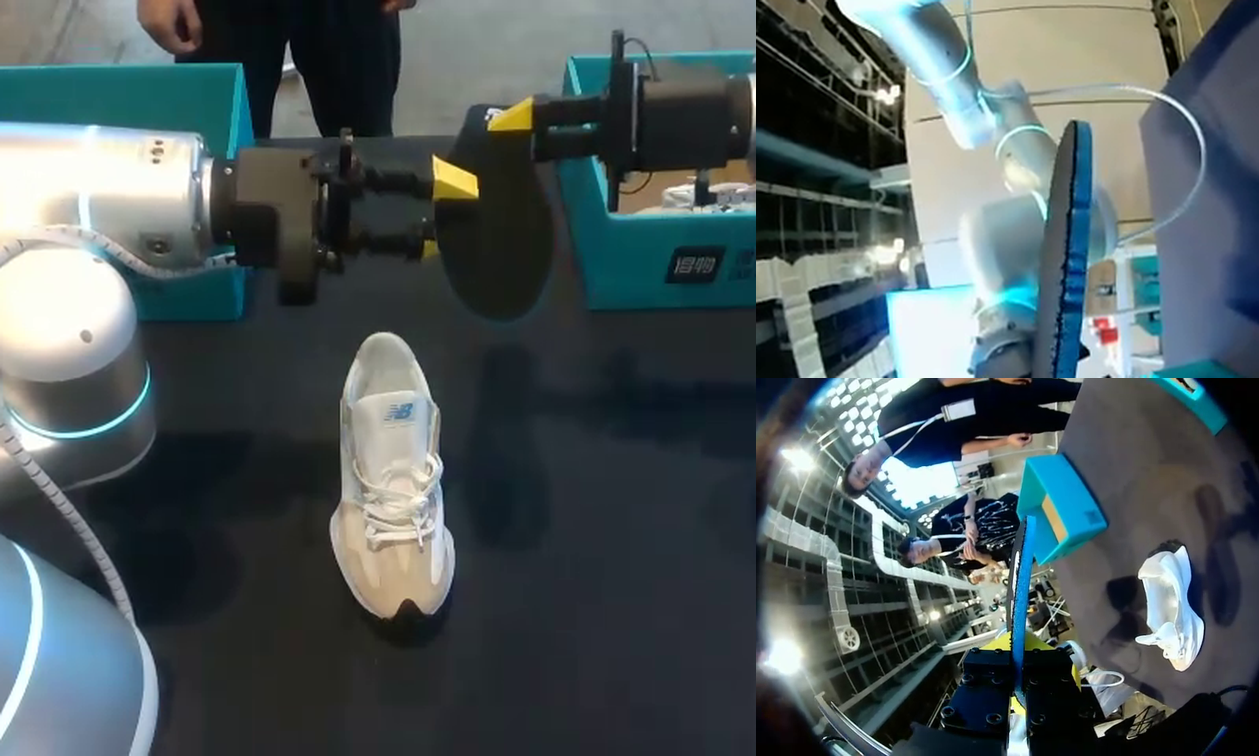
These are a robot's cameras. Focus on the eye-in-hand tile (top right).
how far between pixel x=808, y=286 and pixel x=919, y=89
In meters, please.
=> ~3.546 meters.
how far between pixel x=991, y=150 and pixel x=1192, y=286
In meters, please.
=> ~1.696 meters.
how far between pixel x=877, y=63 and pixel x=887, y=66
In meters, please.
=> ~0.217 meters.
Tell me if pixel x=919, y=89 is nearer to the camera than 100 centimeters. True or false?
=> False.
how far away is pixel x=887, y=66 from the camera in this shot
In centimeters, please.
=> ~616.0 centimeters.
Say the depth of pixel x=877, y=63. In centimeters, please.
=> ~602.5 centimeters.
